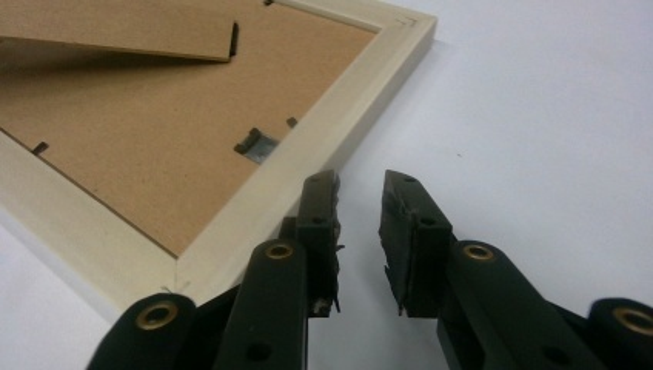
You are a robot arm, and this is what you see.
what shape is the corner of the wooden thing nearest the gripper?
it's a squared-off corner where two straight strips meet at an angled joint.
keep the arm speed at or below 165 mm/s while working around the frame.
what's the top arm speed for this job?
165 mm/s
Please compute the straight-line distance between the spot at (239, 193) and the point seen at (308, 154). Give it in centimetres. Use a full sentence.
The real-world distance between the spot at (239, 193) and the point seen at (308, 154) is approximately 3.2 centimeters.
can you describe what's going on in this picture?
a pale wooden frame lies on a plain white surface with its brown back showing, along with a few small dark tabs and a metal piece. two black gripper fingers reach in from the bottom, close to one edge of the frame.
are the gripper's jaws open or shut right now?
open, with a gap between them
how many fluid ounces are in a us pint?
16 fluid ounces
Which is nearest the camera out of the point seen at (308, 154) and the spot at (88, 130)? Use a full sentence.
In the depth comparison of the point seen at (308, 154) and the spot at (88, 130), the closer one is the point seen at (308, 154).
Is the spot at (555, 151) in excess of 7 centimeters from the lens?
yep
